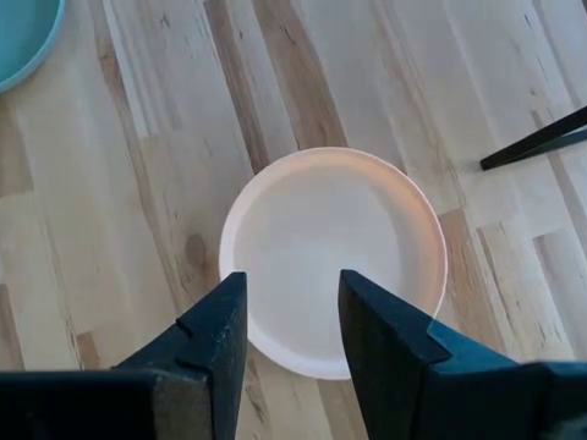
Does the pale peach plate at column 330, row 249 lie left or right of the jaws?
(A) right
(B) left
A

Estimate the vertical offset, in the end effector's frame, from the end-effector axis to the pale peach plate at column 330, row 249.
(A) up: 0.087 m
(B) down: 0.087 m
B

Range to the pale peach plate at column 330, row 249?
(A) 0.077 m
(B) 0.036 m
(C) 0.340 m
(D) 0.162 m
C

